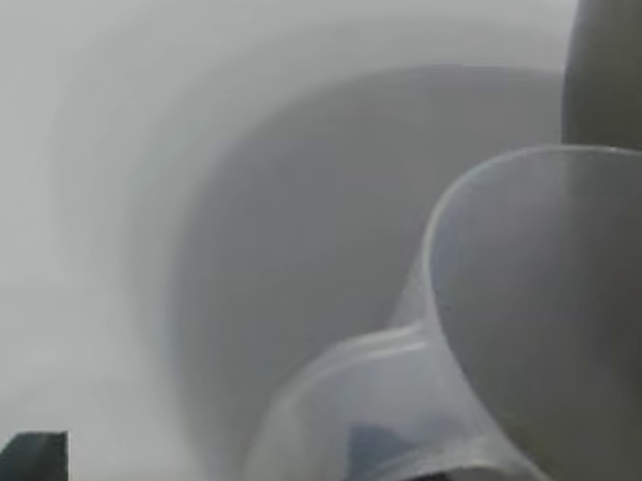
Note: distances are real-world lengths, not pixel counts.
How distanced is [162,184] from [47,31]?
6.7cm

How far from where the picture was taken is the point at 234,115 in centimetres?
27.8

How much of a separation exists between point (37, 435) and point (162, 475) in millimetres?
84

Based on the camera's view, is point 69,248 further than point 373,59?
No

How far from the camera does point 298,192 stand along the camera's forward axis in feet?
0.859

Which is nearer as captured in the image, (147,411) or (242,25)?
(147,411)

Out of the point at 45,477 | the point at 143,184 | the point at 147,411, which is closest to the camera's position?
the point at 45,477

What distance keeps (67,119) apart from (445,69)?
4.67 inches

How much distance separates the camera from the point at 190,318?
8.78 inches

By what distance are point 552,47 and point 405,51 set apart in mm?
52

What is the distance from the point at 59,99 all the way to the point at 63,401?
9.6cm

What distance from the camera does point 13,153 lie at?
0.812 ft

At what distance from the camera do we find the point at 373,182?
0.272 meters

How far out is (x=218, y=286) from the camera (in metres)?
0.232

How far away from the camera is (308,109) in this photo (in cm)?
28.9

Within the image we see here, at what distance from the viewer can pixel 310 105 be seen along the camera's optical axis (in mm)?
290

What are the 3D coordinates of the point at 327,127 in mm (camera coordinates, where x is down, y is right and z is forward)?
(-31, 1, 284)

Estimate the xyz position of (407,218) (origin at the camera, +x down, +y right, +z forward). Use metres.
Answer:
(-0.006, 0.021, 0.264)

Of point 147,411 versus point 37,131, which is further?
point 37,131

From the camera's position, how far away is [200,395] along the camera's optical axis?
209 millimetres

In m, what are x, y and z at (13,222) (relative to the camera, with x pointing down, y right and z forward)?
(-0.004, -0.070, 0.231)

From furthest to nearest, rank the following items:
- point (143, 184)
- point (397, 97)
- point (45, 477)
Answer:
point (397, 97) → point (143, 184) → point (45, 477)

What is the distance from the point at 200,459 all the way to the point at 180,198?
7.5 cm
